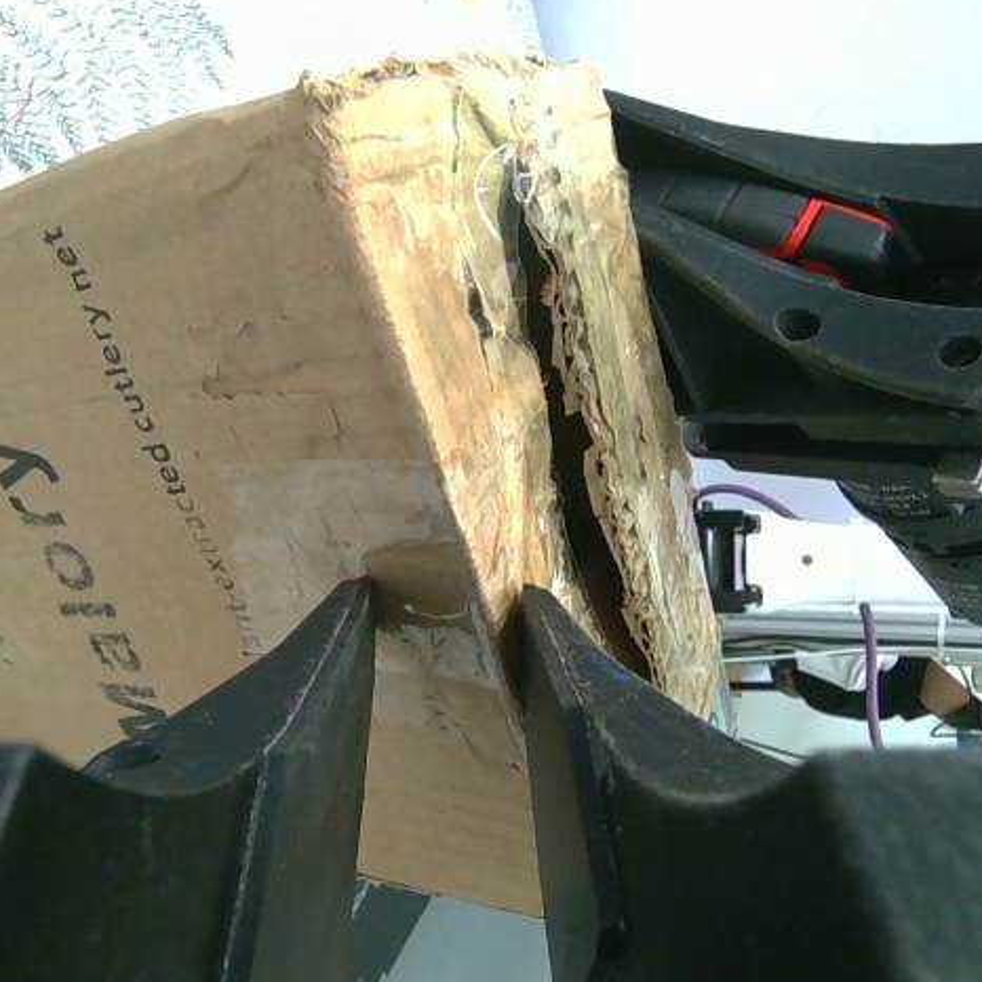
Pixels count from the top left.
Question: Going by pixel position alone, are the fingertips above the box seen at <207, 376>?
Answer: no

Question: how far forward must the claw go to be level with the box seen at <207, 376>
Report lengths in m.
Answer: approximately 0.014 m

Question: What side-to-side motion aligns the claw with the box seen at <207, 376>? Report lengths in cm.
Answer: left: 3.7 cm

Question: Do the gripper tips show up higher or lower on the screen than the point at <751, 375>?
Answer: lower

